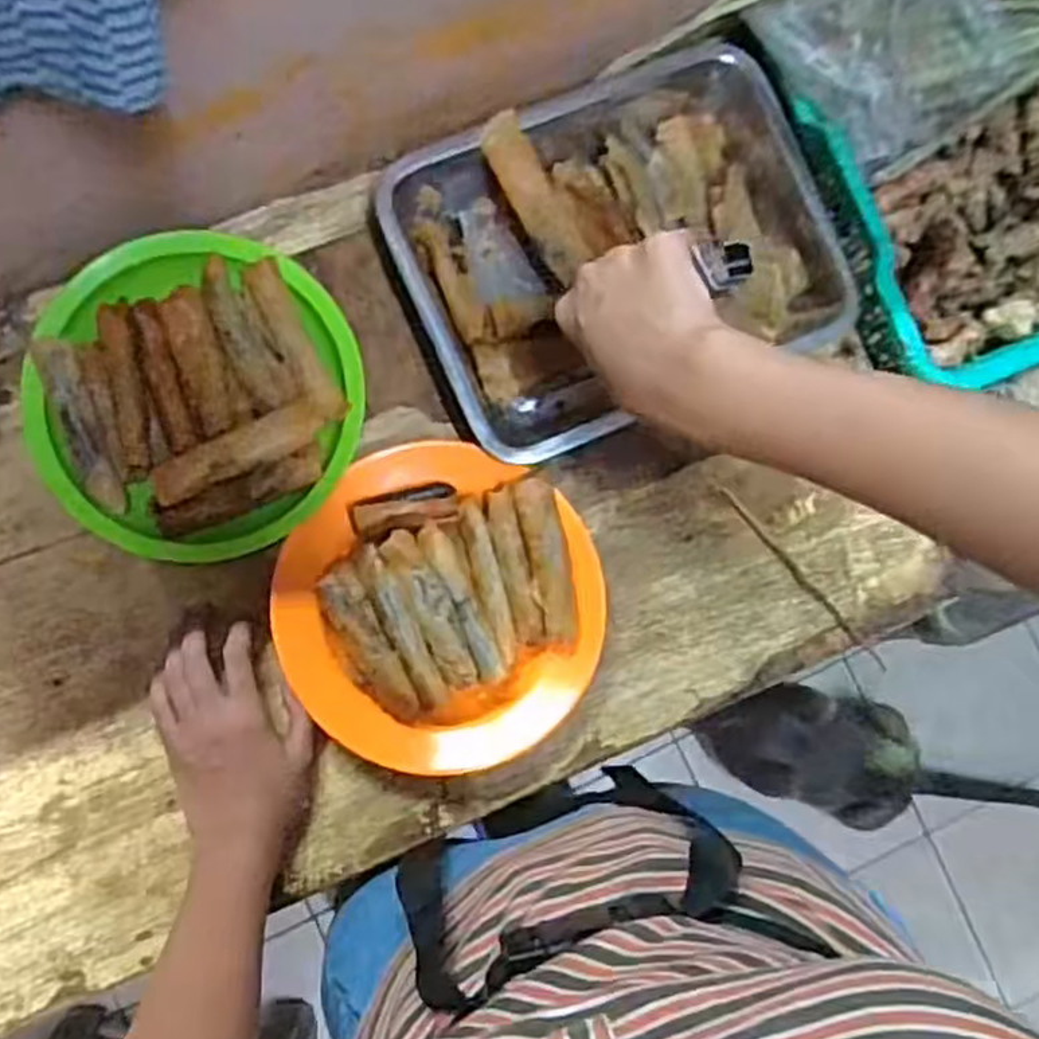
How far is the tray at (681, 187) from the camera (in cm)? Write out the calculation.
Edge pixels: (414, 326), (809, 171)
Real span ≈ 28.6 cm
Apparent span = √((809 - 414)² + (326 - 171)²) = 424 px
Focal length ≈ 920 px
Distance from the camera = focal length × real span / apparent span = 920 × 28.6 / 424 = 62.1 cm
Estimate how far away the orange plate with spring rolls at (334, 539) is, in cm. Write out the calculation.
Edge pixels: (268, 609), (607, 609)
Real span ≈ 22.2 cm
Apparent span = 607 - 268 = 339 px
Distance from the camera = focal length × real span / apparent span = 920 × 22.2 / 339 = 60.2 cm
